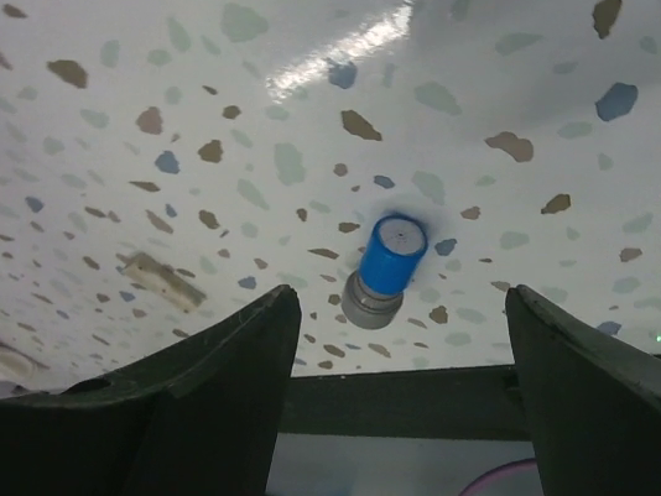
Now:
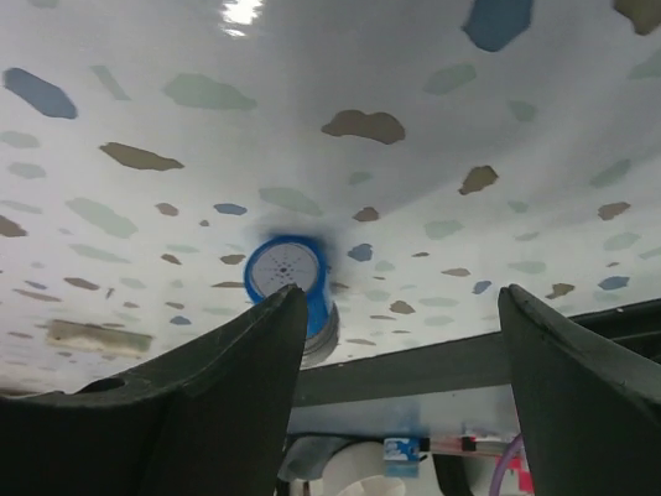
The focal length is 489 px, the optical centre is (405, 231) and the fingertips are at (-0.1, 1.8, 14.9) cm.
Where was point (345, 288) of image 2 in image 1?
[411, 281]
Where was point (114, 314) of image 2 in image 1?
[199, 260]
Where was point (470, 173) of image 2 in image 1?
[555, 198]
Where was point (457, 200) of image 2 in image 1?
[536, 218]
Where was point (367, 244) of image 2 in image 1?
[454, 239]
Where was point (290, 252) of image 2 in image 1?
[406, 226]
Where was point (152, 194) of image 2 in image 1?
[342, 155]
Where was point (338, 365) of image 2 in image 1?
[340, 377]
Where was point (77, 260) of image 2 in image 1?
[229, 196]
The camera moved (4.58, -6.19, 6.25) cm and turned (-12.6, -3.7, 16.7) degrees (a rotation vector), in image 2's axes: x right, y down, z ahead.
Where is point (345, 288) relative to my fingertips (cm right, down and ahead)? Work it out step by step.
In image 1: (411, 281)
Lens distortion: small
With the camera's turn undone = (411, 281) rotated by (12.6, 3.7, -16.7) degrees = (441, 166)
Parallax in y = 166 - 288 = -122 px
Pixels from centre = 166 - 231 = -65 px
Depth = (focal length · move down - pixels from centre · move ahead) / parallax = (489 · (-6.19) - (-65) · 6.25) / (-122) = (-3026.91 - (-406.25)) / (-122) = -2620.66 / (-122) = 21.5 cm
Right of the camera = (x - centre x) · depth / focal length = (345 - 405) · 21.5 / 489 = -2.6 cm
Down from the camera = (y - centre y) · depth / focal length = (288 - 231) · 21.5 / 489 = 2.5 cm
Offset = (right, down, depth) - fingertips = (-2.6, 2.5, 21.5) - (-0.1, 1.8, 14.9) = (-2.5, 0.7, 6.6) cm
Between the fingers? no
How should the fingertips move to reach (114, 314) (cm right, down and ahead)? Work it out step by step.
In image 1: (199, 260)
Lens distortion: small
With the camera's turn undone = (199, 260) rotated by (12.6, 3.7, -16.7) degrees = (236, 206)
Parallax in x = 236 - 114 = 122 px
Pixels from centre = 236 - 405 = -169 px
Depth = (focal length · move right - pixels from centre · move ahead) / parallax = (489 · 4.58 - (-169) · 6.25) / 122 = (2239.62 - (-1056.25)) / 122 = 3295.87 / 122 = 27.0 cm
Right of the camera ≈ -16.3 cm
Down from the camera ≈ 4.7 cm
Offset = (right, down, depth) - fingertips = (-16.3, 4.7, 27.0) - (-0.1, 1.8, 14.9) = (-16.2, 2.9, 12.1) cm
Between the fingers? no
